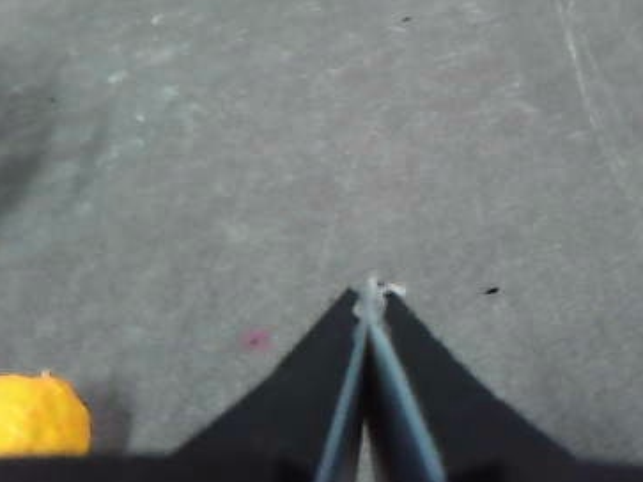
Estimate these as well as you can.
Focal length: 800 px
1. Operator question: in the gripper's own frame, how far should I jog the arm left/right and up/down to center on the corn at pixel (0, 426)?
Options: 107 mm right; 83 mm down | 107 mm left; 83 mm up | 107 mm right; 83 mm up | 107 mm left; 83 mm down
107 mm left; 83 mm down
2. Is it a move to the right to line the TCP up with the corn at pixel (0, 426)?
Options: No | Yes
No
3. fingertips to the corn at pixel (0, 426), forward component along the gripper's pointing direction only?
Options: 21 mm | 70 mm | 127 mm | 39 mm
70 mm
